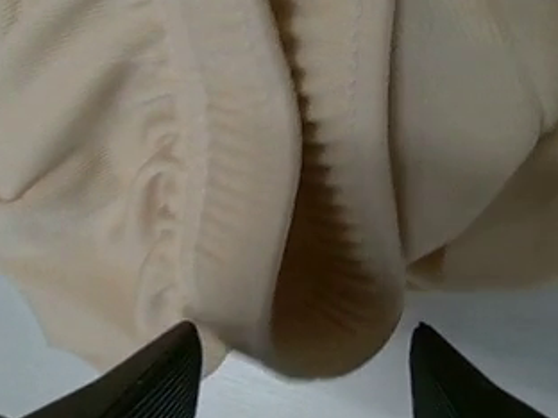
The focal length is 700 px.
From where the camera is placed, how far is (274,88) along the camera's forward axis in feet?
0.361

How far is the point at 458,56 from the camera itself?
10.1cm

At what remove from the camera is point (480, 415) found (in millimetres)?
90

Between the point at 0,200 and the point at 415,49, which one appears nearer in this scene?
the point at 415,49

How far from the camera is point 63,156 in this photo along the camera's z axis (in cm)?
15.6

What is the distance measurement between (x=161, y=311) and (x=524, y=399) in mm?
89

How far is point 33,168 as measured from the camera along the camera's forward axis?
158mm

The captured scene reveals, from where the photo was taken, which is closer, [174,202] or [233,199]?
[233,199]

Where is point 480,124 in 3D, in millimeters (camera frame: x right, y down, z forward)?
(30, -13, 105)

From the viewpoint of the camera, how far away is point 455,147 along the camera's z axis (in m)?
0.110

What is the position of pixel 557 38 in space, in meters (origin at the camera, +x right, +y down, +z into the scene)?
(0.038, -0.023, 0.095)

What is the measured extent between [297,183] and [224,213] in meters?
0.016

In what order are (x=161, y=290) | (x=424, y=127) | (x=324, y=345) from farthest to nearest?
(x=161, y=290) > (x=324, y=345) > (x=424, y=127)

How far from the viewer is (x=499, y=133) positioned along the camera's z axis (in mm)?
104

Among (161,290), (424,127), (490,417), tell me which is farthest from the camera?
(161,290)

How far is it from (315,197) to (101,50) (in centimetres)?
4.8

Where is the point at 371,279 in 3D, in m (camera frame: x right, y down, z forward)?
(0.017, 0.013, 0.128)

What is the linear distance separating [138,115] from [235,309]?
0.144 feet

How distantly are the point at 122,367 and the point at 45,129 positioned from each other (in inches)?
2.29

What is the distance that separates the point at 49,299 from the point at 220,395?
0.072 m

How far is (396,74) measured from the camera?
0.107 meters

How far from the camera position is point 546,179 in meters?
0.114

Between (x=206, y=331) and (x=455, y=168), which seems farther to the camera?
(x=206, y=331)
